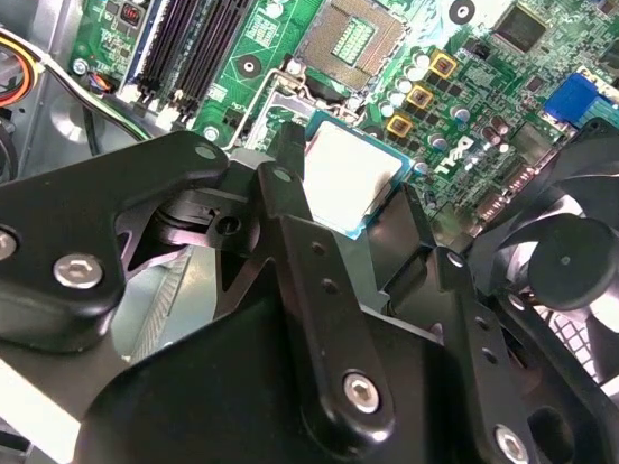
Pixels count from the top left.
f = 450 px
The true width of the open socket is 4 cm.
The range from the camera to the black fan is 16 cm.
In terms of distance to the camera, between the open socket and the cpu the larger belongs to the open socket.
